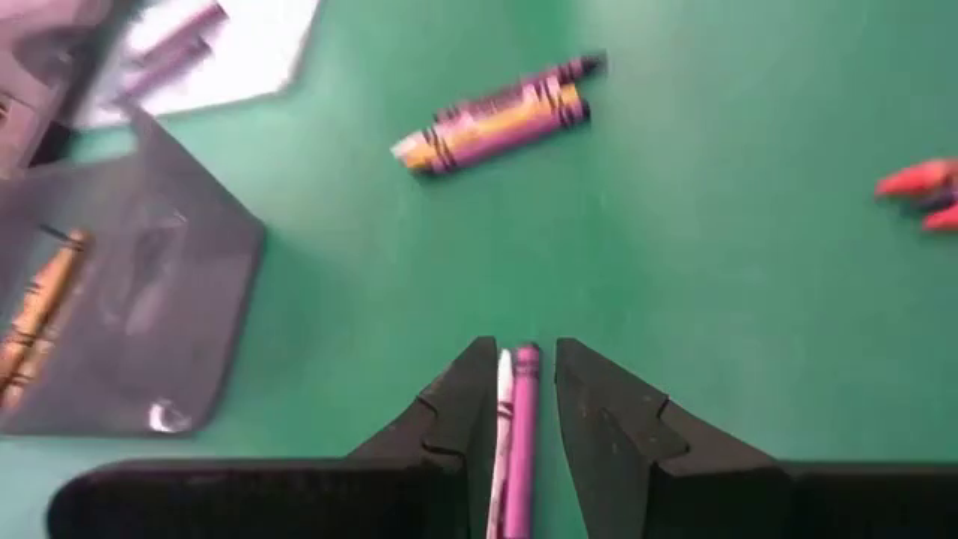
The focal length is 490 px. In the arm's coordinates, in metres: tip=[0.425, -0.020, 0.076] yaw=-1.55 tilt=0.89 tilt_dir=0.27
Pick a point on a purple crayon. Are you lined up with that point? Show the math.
Purple crayon: pixel (520, 515)
Spot straight below the gripper: (577, 427)
Error right in the picture: about -0.022 m
Error up in the picture: about -0.030 m
Picture right, in the arm's axes = (cos(yaw), sin(yaw)) = (cos(-1.55), sin(-1.55)) = (0.021, -1.000)
Picture up, in the arm's axes = (-sin(yaw), cos(yaw)) = (1.000, 0.021)
Move = error right * picture right + error up * picture up = -0.022 * (0.021, -1.000) + (-0.030) * (1.000, 0.021) = (-0.030, 0.021) m
Goal = tip + move = (0.425, -0.020) + (-0.030, 0.021) = (0.395, 0.001) m
Distance to move = sqrt((-0.030)^2 + 0.021^2) = 0.037 m
Lined up (within 0.02 m)? 0.037 >= 0.02, so no
